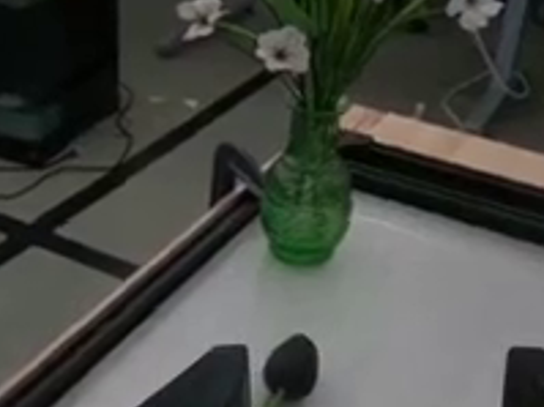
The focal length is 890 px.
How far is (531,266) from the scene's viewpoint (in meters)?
0.73

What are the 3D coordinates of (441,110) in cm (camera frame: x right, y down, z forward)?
(59.4, -32.3, 308.9)

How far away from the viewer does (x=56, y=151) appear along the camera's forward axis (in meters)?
2.67

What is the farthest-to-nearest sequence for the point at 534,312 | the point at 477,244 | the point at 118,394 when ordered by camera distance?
the point at 477,244, the point at 534,312, the point at 118,394

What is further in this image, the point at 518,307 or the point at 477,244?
the point at 477,244

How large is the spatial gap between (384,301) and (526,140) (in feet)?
7.78

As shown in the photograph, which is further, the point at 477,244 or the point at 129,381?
the point at 477,244

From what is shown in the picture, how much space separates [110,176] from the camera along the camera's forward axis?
2.58m

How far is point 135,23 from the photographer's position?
365.7 centimetres

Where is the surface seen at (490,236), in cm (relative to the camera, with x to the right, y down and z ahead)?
(19.4, 2.9, 77.5)

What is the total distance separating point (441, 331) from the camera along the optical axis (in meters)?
0.65

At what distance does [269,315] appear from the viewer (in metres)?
0.66

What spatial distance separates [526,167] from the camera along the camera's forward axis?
0.87m

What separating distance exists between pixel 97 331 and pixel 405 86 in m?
2.77

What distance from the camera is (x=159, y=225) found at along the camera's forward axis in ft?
7.72

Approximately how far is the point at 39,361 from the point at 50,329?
1.43 metres

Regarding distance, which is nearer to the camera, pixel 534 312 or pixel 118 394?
pixel 118 394

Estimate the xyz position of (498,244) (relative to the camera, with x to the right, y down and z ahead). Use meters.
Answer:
(0.198, 0.036, 0.762)

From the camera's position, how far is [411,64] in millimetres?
3453

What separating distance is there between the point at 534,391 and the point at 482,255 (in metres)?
0.67

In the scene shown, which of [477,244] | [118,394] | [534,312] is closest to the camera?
[118,394]

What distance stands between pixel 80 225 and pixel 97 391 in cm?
179.1

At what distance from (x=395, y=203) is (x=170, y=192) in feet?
5.75
